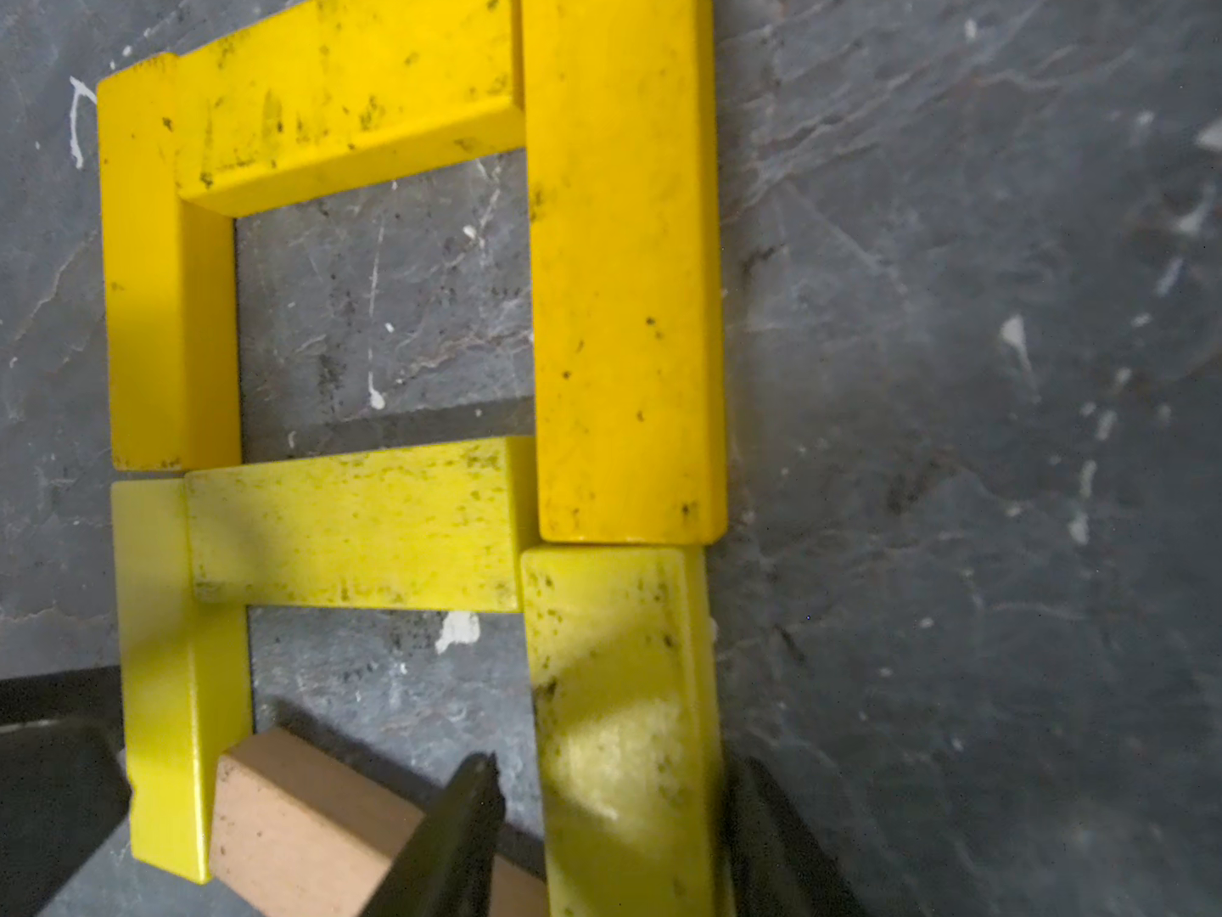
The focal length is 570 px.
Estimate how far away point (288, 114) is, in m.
0.112
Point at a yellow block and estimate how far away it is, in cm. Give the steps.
Pixel: (187, 671)
Opposite edges: (175, 479), (197, 882)
Size in the image = sqrt((197 - 175)^2 + (882 - 479)^2) = 404 px
Actual size: about 8.8 cm
Depth = focal length * actual size / size in the image = 570 * 8.8 / 404 = 12.4 cm
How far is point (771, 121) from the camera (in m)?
0.091
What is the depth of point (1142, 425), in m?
0.074
